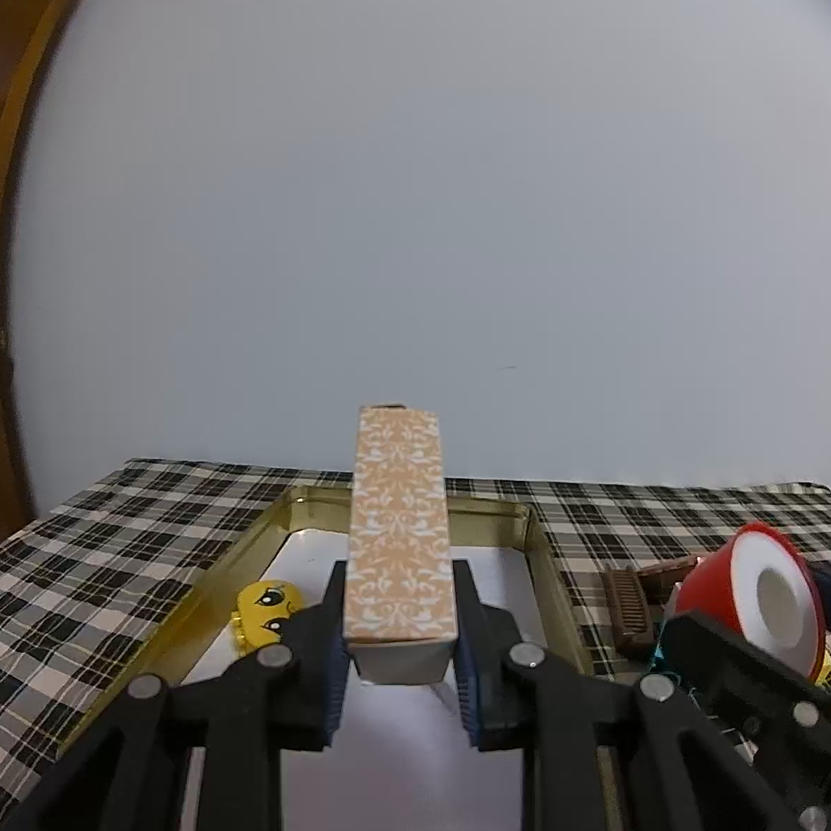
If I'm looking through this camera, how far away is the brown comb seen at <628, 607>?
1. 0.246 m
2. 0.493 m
1.
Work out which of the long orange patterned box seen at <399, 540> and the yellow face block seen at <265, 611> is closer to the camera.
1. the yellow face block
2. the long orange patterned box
2.
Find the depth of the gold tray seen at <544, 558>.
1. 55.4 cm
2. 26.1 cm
2.
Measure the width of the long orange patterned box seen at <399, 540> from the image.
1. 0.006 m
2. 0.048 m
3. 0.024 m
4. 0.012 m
3.
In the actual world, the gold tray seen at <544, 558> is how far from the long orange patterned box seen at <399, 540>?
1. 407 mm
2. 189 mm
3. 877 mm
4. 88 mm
2.
